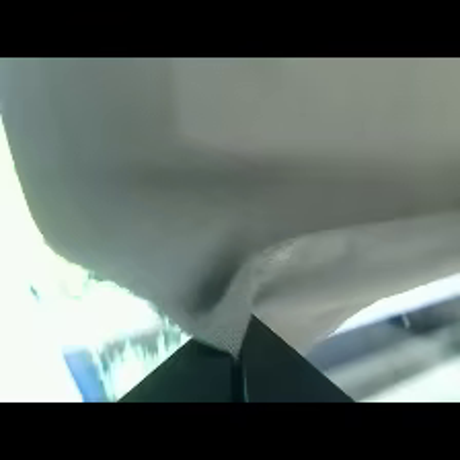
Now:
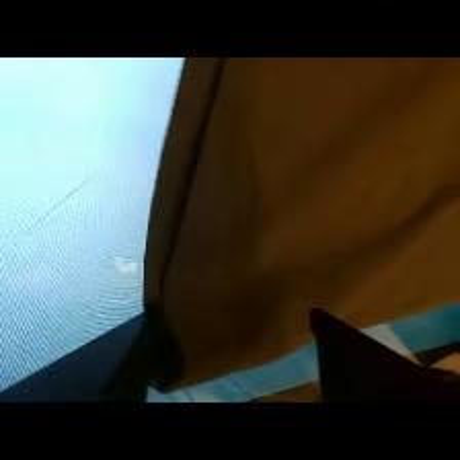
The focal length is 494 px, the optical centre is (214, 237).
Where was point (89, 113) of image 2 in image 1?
out of view
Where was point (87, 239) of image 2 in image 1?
out of view
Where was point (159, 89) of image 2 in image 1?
out of view
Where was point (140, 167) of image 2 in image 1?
out of view
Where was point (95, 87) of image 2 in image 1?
out of view
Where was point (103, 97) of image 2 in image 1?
out of view
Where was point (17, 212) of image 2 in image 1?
out of view
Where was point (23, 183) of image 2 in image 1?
out of view
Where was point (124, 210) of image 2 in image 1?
out of view
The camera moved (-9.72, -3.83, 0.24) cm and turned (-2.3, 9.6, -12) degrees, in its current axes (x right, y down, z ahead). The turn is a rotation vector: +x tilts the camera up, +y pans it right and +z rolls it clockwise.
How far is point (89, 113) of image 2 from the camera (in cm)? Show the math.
In image 1: out of view, so can't triangulate
Depth by eye ≈ 15.5 cm
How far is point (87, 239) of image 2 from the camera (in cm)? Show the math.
In image 1: out of view, so can't triangulate
Depth by eye ≈ 16.9 cm
